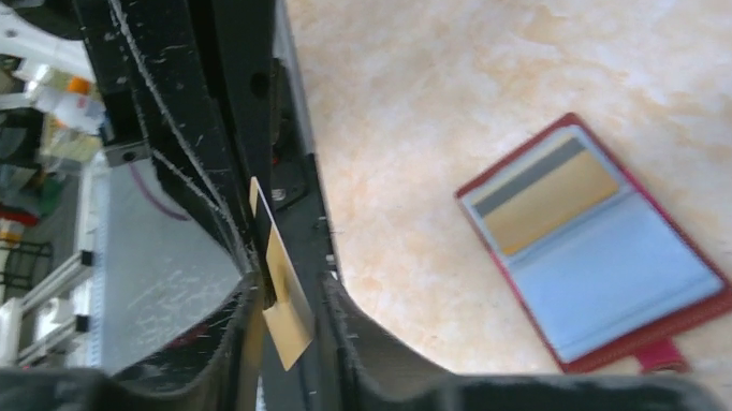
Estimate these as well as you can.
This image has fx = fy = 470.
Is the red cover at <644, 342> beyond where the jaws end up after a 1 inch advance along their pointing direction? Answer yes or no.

yes

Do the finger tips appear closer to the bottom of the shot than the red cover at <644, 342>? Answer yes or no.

No.

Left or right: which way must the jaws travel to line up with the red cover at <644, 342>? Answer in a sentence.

Pretty sure it's right.

